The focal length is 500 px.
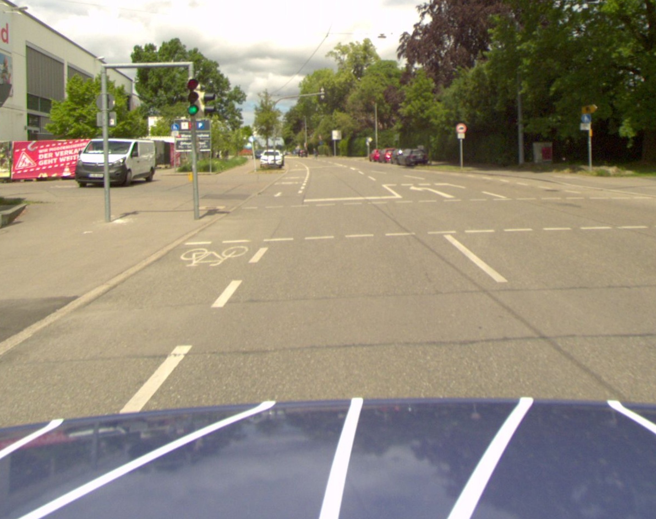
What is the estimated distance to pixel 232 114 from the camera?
2809 inches

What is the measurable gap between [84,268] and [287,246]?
123 inches

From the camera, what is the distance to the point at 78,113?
31041mm

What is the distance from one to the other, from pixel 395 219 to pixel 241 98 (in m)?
68.2

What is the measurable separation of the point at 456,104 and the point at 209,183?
21.1 metres

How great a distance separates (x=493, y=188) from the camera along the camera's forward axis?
744 inches

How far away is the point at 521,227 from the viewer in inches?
386

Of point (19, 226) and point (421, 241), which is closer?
point (421, 241)

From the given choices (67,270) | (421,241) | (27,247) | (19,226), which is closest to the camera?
(67,270)

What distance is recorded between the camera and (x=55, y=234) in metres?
11.2

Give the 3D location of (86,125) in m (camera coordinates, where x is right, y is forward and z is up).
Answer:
(-14.74, 30.66, 8.27)

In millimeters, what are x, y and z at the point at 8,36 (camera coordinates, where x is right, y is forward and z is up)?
(-20411, 31043, 14164)

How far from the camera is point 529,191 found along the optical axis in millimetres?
17160

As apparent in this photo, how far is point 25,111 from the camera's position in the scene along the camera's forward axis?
3419 cm

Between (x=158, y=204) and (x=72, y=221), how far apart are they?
2.88 metres

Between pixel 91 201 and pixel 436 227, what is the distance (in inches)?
434

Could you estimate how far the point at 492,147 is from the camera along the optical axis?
106 ft

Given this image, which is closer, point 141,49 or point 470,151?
point 470,151

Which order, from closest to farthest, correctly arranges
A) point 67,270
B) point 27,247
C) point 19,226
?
point 67,270, point 27,247, point 19,226

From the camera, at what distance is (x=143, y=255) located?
8.57m

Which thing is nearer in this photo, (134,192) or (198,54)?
(134,192)

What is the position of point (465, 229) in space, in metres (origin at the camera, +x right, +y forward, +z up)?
(2.74, 9.84, 0.61)

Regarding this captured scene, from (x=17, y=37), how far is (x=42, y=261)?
3233 centimetres
